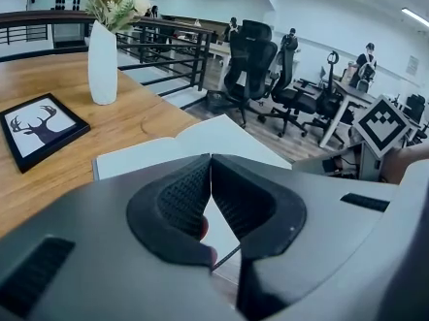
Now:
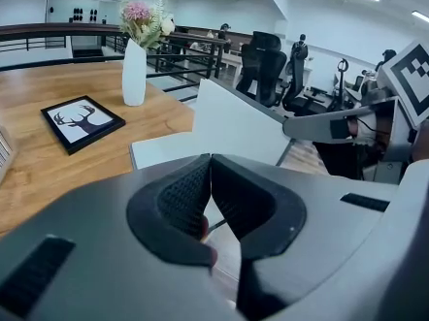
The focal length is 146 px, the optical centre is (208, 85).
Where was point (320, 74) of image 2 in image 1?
[308, 66]
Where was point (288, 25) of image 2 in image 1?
[277, 17]
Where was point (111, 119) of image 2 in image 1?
[73, 124]
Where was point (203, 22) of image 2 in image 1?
[190, 12]
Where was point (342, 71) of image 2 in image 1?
[332, 63]
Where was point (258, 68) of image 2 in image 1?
[247, 59]
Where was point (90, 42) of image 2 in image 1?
[73, 32]
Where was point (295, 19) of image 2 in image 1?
[284, 11]
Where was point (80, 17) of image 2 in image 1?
[62, 7]
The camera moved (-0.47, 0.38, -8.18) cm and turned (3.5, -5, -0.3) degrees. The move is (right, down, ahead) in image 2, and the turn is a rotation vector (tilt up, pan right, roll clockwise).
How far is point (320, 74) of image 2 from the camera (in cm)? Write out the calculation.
In image 1: (308, 66)
Lens distortion: too large to triangulate
Depth: about 390.5 cm
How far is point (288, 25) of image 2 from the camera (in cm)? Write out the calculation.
In image 1: (277, 17)
Lens distortion: too large to triangulate
Depth: about 419.4 cm
